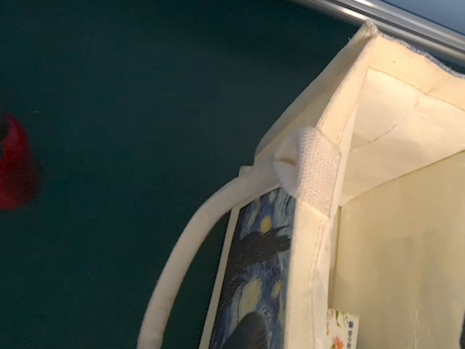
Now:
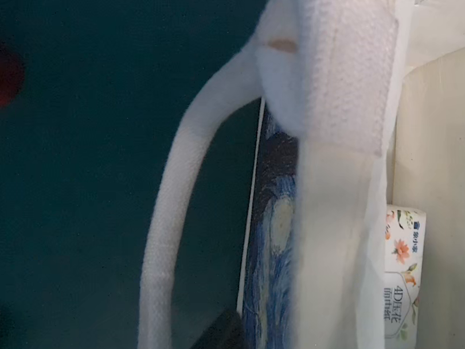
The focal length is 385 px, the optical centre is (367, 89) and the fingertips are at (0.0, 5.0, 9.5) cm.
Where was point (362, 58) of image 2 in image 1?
[323, 168]
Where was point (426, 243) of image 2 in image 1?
[359, 343]
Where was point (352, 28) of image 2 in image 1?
[320, 154]
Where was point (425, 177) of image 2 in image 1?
[359, 287]
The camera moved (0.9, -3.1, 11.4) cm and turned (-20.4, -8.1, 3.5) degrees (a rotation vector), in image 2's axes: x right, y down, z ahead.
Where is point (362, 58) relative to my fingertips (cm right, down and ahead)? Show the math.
Same point in image 1: (323, 168)
Lens distortion: small, but non-square pixels can throw off triangulation
Depth by eye ≈ 7.9 cm
Right of the camera = (x - centre x) · depth / focal length = (362 - 367) · 7.9 / 385 = -0.1 cm
Down from the camera = (y - centre y) · depth / focal length = (58 - 89) · 7.9 / 385 = -0.6 cm
Offset = (right, down, depth) - fingertips = (-0.1, -0.6, 7.9) - (0.0, 5.0, 9.5) = (-0.1, -5.6, -1.6) cm
Would the fingertips close on that exact spot? no
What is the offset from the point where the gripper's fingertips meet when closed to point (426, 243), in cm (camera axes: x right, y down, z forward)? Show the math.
Same point in image 1: (359, 343)
Lens distortion: small, but non-square pixels can throw off triangulation
Depth by eye ≈ 33.2 cm
Right of the camera ≈ 5.2 cm
Down from the camera ≈ 12.3 cm
Offset = (right, down, depth) - fingertips = (5.2, 12.3, 33.2) - (0.0, 5.0, 9.5) = (5.2, 7.3, 23.7) cm
Would the fingertips close on that exact spot? no
